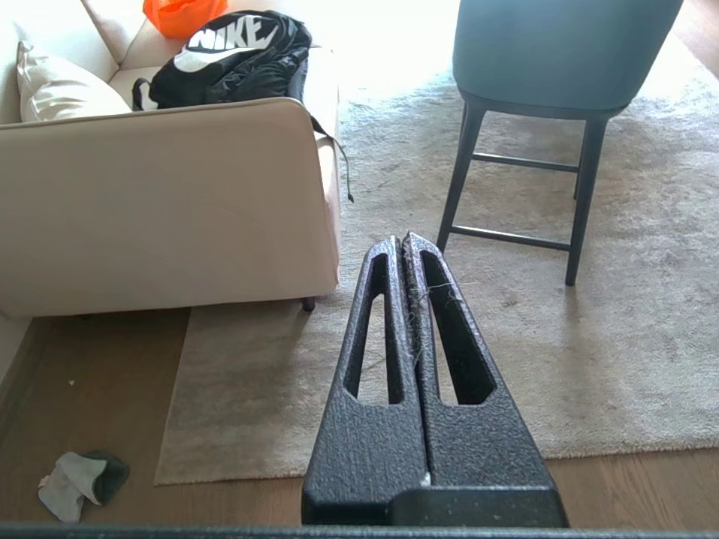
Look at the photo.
Length of the straight line joining the small whitish cloth at pixel (73, 484) and the spot at (591, 170)?
A. 1340 mm
B. 832 mm
A

What's the distance from my viewpoint to the spot at (58, 33)?
A. 1215 mm
B. 607 mm
A

distance camera the small whitish cloth at pixel (73, 484)
A. 4101 mm
B. 2063 mm
C. 1038 mm
D. 522 mm
C

distance from camera to the spot at (591, 170)?
A. 501 mm
B. 1099 mm
B

Ranking the spot at (88, 85) and the spot at (344, 199) by distance from the camera, which comes out farther?
A. the spot at (88, 85)
B. the spot at (344, 199)
B

